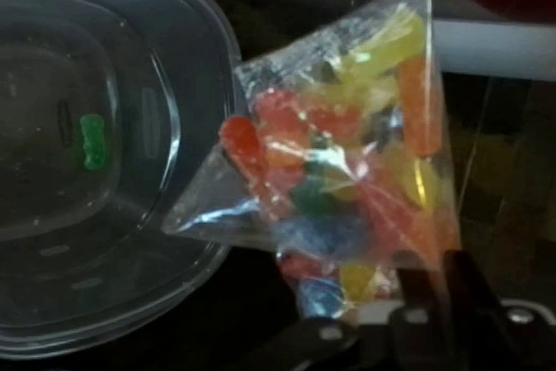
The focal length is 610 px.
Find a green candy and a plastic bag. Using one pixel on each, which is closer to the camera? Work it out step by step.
Green candy: at (93, 126), depth ~ 33.3 cm
Plastic bag: at (365, 211), depth ~ 16.9 cm
Compare the depths: 16.9 < 33.3
Answer: plastic bag
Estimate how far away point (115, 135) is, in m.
0.339
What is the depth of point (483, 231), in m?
0.677
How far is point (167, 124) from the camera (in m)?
0.330
